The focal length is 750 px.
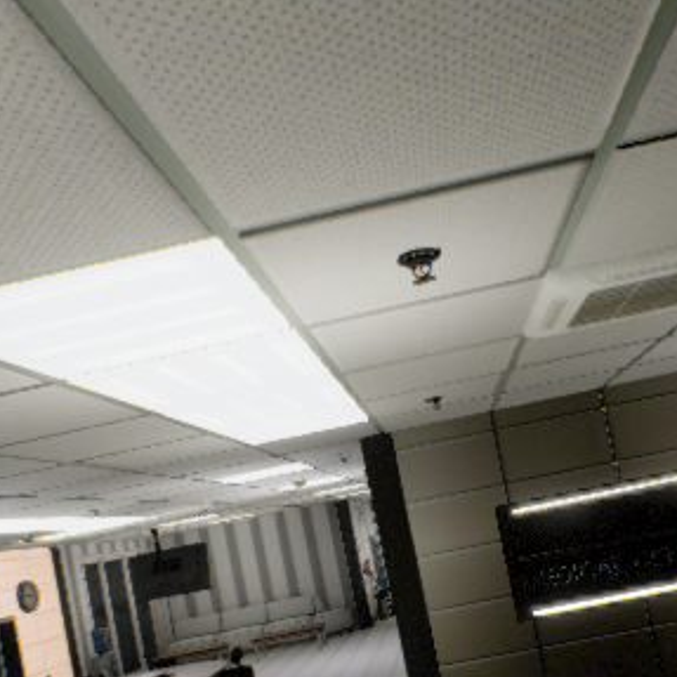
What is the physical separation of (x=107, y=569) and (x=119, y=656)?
1937 mm

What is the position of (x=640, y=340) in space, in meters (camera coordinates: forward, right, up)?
(4.75, 1.93, -0.04)

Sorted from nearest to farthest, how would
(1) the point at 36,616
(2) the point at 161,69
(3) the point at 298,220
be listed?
(2) the point at 161,69, (3) the point at 298,220, (1) the point at 36,616

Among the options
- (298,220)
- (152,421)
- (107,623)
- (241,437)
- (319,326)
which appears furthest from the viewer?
(107,623)

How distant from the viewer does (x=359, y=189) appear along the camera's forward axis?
1967 mm

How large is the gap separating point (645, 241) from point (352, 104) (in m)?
1.61

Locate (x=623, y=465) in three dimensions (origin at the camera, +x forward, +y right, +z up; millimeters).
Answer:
(6520, 2576, -1163)

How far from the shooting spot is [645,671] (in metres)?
6.07

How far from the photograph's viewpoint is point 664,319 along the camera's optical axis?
4.23 m

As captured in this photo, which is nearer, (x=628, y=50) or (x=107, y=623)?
(x=628, y=50)

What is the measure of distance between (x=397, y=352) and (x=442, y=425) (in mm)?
3218

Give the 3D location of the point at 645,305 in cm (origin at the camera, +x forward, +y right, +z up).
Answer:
(353, 144, 13)

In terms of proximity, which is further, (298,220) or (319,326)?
(319,326)

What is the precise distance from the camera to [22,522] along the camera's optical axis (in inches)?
334

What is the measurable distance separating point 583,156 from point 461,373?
2.75 metres

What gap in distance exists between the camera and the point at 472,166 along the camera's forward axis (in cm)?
195

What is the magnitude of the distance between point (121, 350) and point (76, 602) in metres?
13.4

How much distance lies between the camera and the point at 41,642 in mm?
12894

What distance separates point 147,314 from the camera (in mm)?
2568

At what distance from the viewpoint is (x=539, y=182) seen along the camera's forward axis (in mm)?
2117

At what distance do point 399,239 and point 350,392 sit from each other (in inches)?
95.2

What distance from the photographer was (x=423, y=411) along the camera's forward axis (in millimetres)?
5991

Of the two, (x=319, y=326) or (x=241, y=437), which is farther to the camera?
(x=241, y=437)
